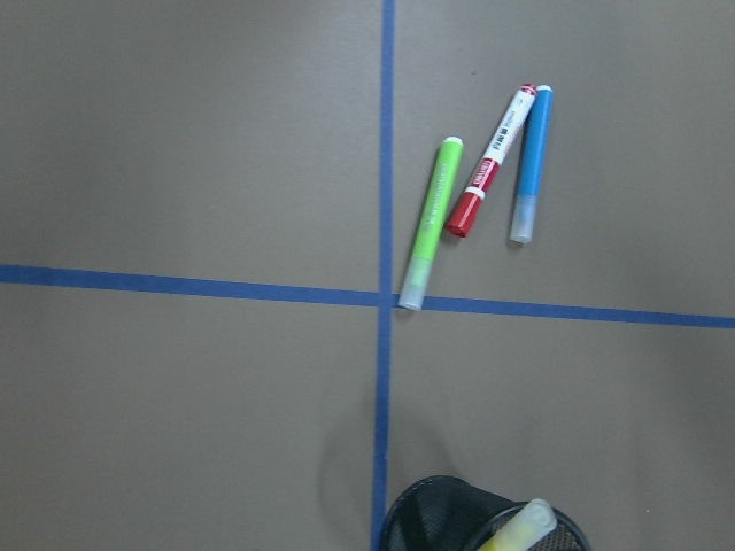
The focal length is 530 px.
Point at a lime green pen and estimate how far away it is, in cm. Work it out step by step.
Position in the image: (450, 152)
Endpoints: (408, 309), (454, 137)
Apparent size = √((454 − 408)² + (309 − 137)²) = 178 px
Physical size ≈ 13.4 cm
Distance = focal length × physical size ÷ apparent size = 530 × 13.4 ÷ 178 = 39.9 cm
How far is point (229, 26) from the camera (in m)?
0.360
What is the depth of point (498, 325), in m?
0.398
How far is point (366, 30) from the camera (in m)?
0.397
